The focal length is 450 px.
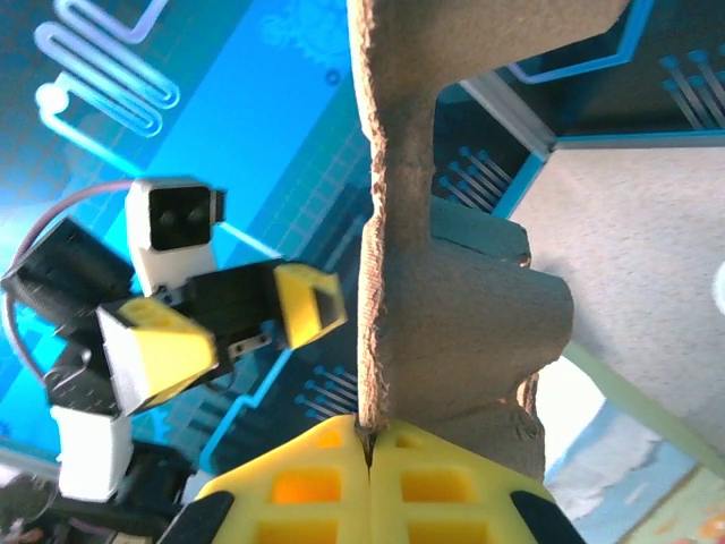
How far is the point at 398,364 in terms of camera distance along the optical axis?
0.085m

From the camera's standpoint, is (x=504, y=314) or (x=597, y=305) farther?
(x=597, y=305)

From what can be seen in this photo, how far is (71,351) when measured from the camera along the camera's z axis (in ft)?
1.100

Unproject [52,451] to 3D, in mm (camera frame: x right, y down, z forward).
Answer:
(-570, 320, 803)

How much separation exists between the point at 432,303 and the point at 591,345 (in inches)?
23.31

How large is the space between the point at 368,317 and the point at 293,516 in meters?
0.032

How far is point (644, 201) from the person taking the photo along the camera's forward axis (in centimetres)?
64.4

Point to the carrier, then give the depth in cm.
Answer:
(453,295), 9.0 cm

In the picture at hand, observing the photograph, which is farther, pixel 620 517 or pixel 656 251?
pixel 656 251

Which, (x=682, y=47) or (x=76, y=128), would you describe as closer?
(x=682, y=47)

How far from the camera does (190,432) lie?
868mm

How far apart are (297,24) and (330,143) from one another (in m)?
0.202

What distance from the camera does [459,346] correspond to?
0.301ft

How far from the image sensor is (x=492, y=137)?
91.6 cm

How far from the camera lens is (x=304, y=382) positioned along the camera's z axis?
3.012 feet

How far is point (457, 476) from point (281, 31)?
0.823 metres

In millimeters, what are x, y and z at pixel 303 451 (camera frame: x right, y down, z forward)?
(-10, 29, 74)

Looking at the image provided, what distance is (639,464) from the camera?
0.294 metres
